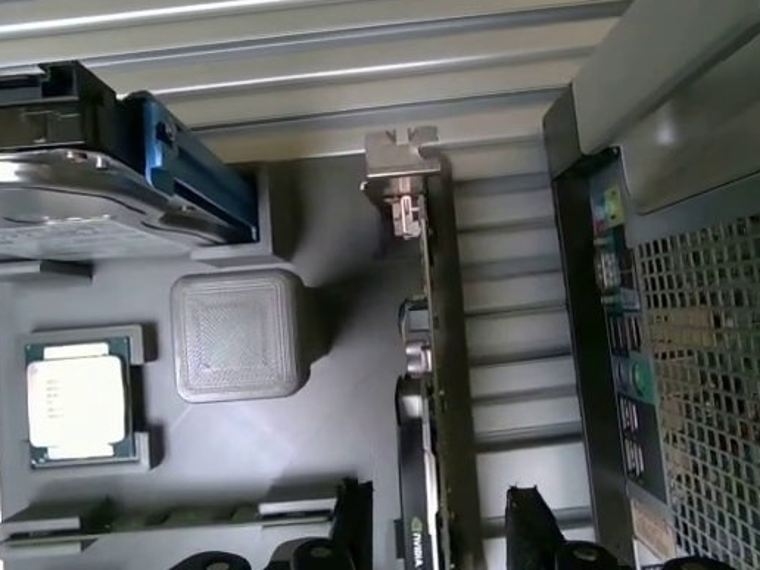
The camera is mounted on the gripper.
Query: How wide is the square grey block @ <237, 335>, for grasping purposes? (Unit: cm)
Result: 2.9 centimeters
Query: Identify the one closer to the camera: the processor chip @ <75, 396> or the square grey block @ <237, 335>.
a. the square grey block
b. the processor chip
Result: a
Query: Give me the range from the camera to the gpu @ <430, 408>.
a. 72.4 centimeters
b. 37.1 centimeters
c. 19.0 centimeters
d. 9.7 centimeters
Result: c
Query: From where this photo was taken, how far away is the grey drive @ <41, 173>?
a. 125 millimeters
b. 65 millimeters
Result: a
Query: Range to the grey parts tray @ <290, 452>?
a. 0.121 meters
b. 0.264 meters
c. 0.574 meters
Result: b
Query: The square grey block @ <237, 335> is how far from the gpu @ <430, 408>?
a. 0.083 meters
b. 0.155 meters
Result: a
